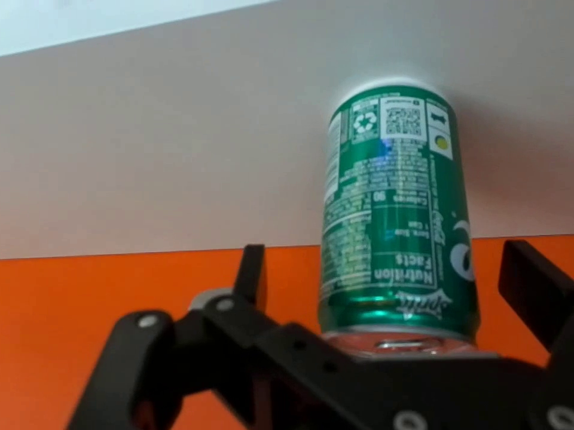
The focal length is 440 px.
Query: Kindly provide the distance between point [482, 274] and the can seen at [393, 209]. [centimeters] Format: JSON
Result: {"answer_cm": 17.6}
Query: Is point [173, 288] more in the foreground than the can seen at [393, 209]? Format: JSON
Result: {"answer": false}
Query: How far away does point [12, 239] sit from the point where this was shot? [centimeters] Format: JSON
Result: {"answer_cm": 38.0}
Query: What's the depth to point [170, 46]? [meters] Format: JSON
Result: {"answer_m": 0.178}
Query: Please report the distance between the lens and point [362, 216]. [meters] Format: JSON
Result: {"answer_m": 0.156}
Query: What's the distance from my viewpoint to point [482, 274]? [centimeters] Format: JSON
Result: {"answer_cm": 29.5}
